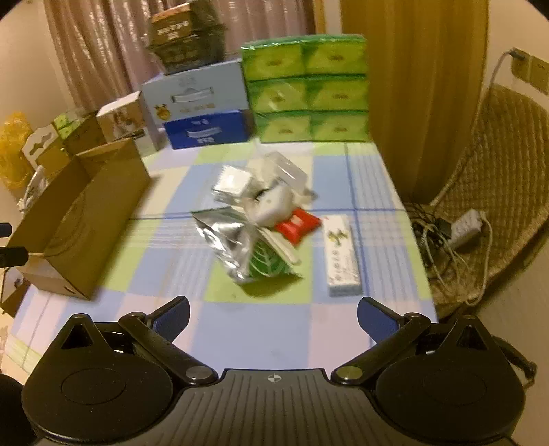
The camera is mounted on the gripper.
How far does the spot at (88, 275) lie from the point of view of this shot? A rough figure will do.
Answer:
369 mm
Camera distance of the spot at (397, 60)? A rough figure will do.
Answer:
565 mm
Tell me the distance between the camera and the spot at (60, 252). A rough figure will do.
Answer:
304 mm
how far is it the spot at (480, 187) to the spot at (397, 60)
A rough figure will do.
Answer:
468 mm
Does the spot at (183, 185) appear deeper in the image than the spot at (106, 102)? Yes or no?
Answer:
no
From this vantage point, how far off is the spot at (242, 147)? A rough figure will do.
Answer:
620 mm
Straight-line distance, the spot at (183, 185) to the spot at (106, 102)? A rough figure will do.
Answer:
1697 mm
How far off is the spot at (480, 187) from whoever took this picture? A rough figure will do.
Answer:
606 mm
